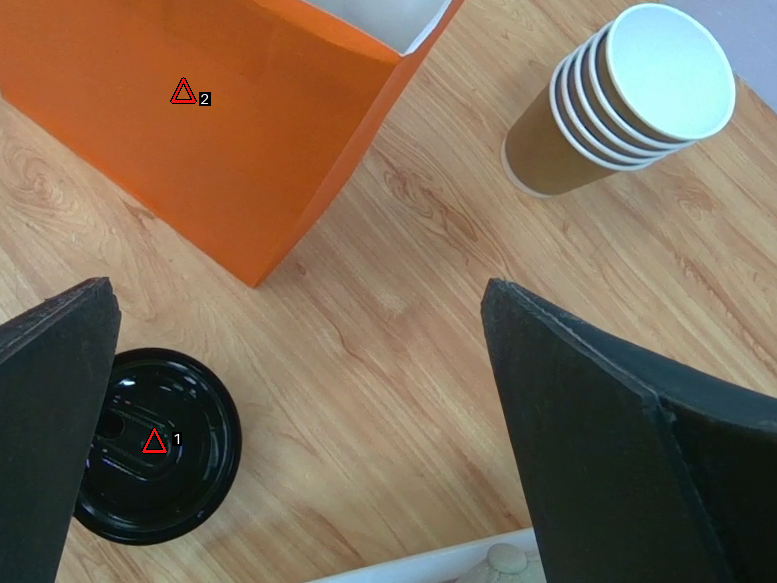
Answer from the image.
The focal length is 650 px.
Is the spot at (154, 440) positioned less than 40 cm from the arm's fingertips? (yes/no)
Yes

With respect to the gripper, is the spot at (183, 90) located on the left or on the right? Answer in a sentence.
To reach the spot at (183, 90), the hand has to go left.

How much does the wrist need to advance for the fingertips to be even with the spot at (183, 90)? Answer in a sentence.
Counting only the direction the gripper points, the spot at (183, 90) is ahead of the jaw tips by 12 cm.

